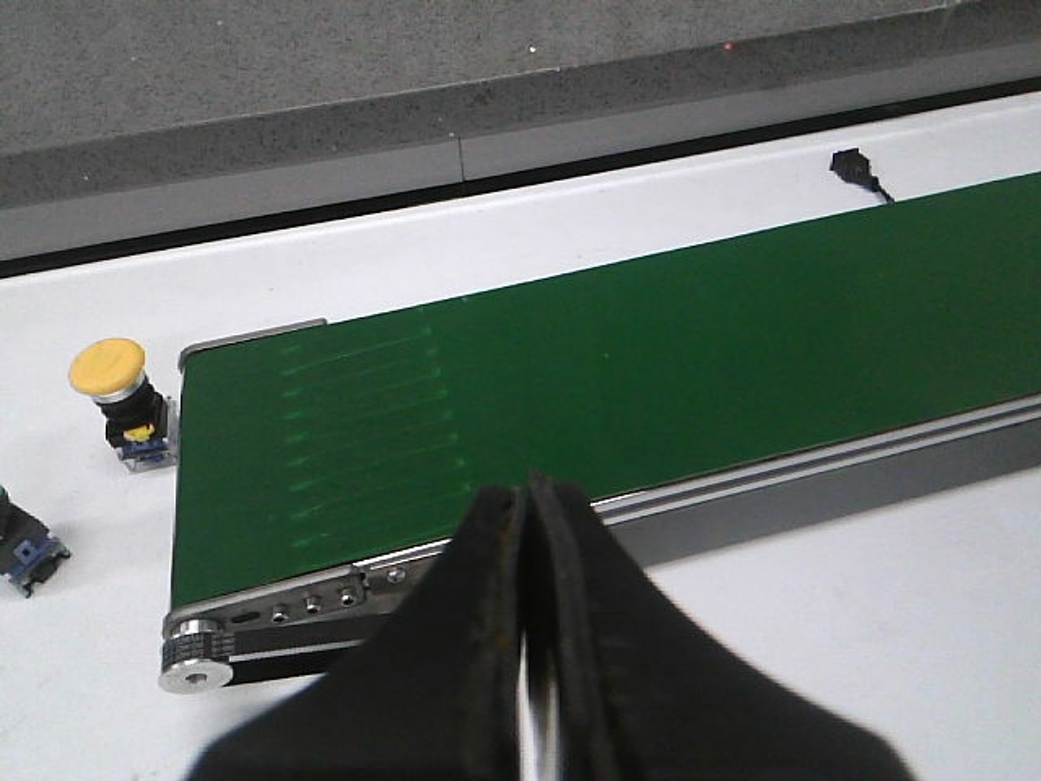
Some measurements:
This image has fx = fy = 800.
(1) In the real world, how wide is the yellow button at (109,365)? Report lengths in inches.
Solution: 1.5 inches
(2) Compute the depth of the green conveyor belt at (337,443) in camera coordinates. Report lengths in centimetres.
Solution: 38.6 centimetres
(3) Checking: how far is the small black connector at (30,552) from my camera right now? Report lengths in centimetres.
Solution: 40.4 centimetres
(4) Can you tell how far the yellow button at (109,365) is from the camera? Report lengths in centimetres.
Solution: 42.2 centimetres
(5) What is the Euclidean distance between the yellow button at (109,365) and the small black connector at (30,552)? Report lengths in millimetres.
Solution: 100 millimetres
